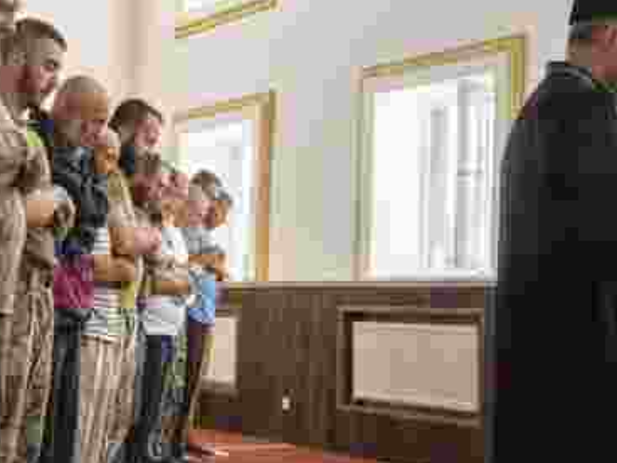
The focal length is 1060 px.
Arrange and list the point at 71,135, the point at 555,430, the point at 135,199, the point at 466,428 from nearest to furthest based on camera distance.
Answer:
the point at 555,430
the point at 71,135
the point at 135,199
the point at 466,428

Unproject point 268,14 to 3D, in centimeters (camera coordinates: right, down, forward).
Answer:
(-36, -181, 908)

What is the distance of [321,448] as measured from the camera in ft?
25.6

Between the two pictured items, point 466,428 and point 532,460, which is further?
point 466,428

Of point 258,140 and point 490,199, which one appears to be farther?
point 258,140

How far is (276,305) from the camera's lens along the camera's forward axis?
834 centimetres

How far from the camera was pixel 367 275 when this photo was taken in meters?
7.76

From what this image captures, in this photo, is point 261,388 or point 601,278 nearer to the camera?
point 601,278

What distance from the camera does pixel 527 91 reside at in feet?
21.9

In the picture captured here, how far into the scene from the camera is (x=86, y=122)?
3.29 meters

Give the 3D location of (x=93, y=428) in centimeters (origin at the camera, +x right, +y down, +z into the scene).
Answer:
(-82, 75, 392)

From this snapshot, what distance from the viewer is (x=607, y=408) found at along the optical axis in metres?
2.31

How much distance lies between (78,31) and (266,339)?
4149 millimetres

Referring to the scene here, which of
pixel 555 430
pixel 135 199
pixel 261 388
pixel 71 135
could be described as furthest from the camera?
pixel 261 388

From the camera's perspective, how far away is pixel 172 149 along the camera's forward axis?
1020 cm

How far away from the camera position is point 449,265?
758 cm

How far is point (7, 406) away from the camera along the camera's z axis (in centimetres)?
282

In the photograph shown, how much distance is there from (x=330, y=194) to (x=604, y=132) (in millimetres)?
5798

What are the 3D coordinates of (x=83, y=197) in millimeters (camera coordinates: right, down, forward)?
(-738, -109, 3428)

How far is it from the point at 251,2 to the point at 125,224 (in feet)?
18.6

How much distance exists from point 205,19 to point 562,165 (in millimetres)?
7787

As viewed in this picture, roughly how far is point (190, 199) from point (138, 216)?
2.00m

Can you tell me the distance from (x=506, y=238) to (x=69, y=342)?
1.69 meters
